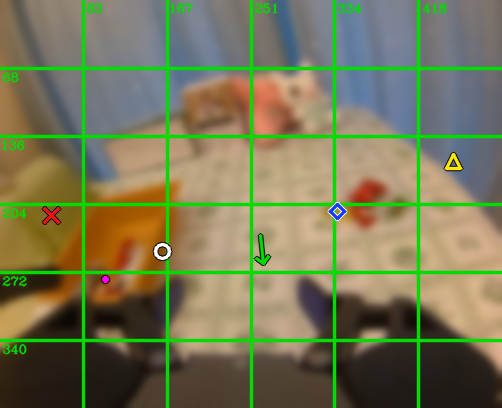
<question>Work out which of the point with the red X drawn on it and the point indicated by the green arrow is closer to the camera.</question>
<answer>Should be the point indicated by the green arrow.</answer>
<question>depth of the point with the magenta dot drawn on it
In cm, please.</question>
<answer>Estimated at 39.4cm.</answer>
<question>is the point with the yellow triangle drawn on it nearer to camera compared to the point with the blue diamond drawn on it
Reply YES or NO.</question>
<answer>NO</answer>
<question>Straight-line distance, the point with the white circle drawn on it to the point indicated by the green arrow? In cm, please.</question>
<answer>Around 16.5cm.</answer>
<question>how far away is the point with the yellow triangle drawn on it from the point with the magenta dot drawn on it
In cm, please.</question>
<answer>I get 114.4cm.</answer>
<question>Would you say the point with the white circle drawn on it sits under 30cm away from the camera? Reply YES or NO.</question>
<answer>NO</answer>
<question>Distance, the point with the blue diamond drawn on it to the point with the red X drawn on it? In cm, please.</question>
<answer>~127.1cm</answer>
